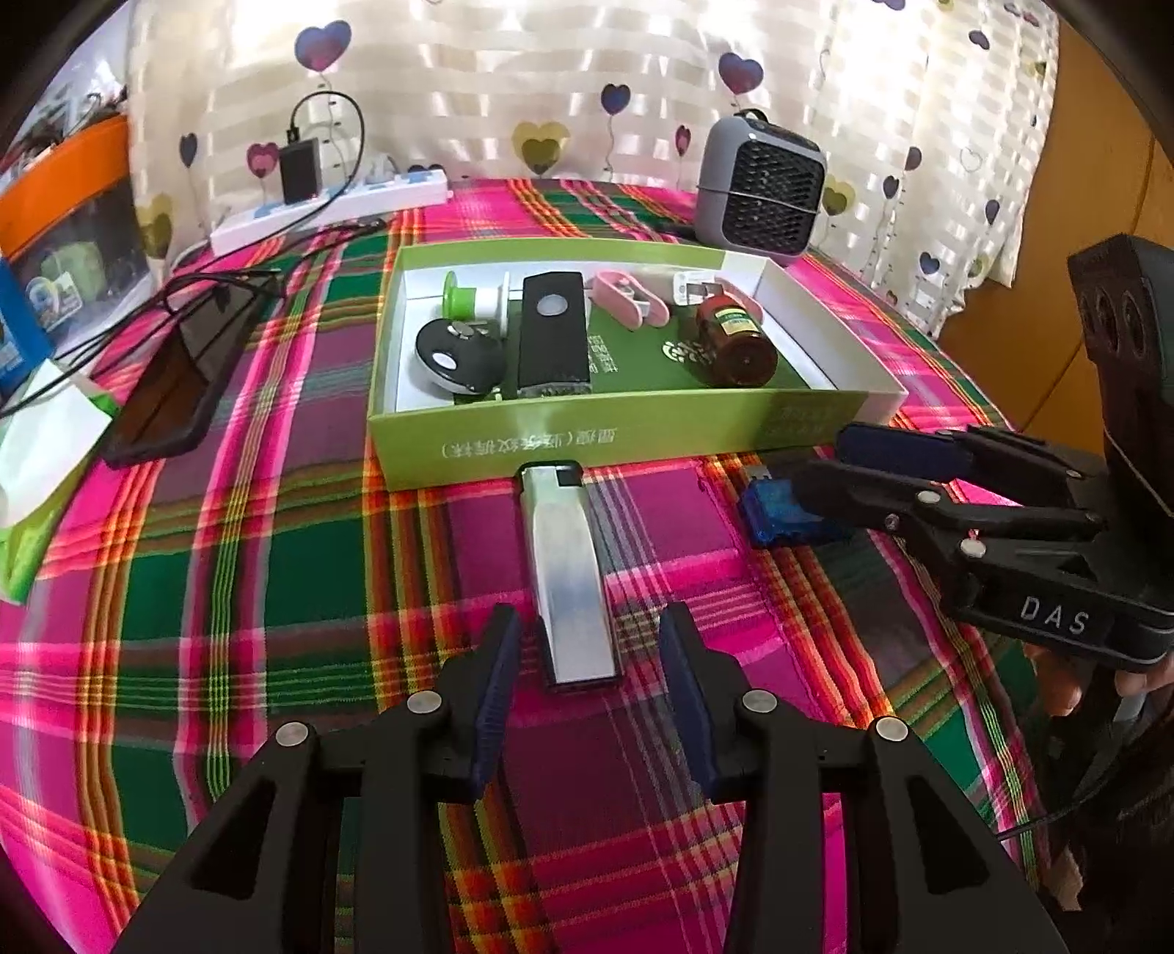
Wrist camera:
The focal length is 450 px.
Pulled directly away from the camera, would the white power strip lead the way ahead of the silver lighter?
yes

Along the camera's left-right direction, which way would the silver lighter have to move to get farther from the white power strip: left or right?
right

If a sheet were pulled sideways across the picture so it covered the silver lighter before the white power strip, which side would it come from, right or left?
right

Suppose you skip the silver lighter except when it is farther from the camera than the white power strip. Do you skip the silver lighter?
yes

